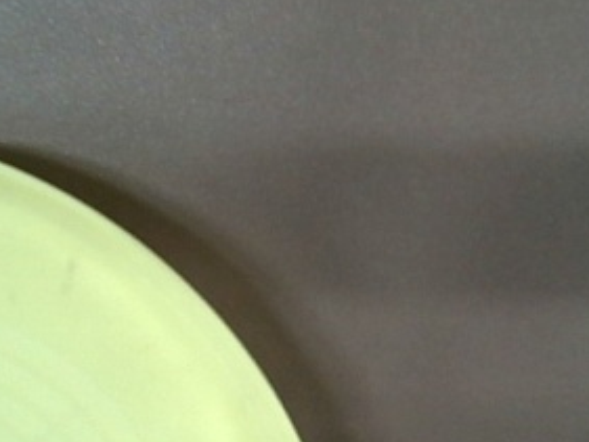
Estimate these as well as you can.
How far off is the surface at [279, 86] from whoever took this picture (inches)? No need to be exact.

6 in

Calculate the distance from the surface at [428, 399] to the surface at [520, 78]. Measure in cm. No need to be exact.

6 cm

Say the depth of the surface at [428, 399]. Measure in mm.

157 mm

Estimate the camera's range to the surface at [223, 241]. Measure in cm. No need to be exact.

16 cm

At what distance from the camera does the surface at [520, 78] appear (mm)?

148 mm

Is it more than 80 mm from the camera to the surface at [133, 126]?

yep

